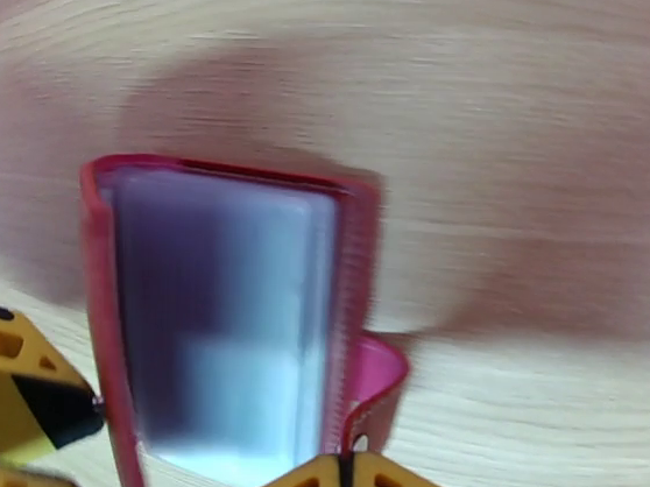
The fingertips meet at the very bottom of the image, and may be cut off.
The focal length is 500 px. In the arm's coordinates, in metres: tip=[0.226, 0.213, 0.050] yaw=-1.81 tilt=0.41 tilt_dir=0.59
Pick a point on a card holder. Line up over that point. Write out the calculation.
Card holder: at (230, 275)
Spot straight below the gripper: (395, 383)
Offset right in the image ≈ -0.043 m
Offset up in the image ≈ 0.029 m
Image right, in the arm's axes = (cos(yaw), sin(yaw)) = (cos(-1.81), sin(-1.81)) = (-0.237, -0.972)
Image up, in the arm's axes = (-sin(yaw), cos(yaw)) = (0.972, -0.237)
Move = offset right × image right + offset up × image up = -0.043 × (-0.237, -0.972) + 0.029 × (0.972, -0.237) = (0.038, 0.035) m
New position = tip + move = (0.226, 0.213) + (0.038, 0.035) = (0.264, 0.248) m
Length of the move = √(0.038² + 0.035²) = 0.052 m
Lined up already (within 0.02 m)? 0.052 ≥ 0.02, so no
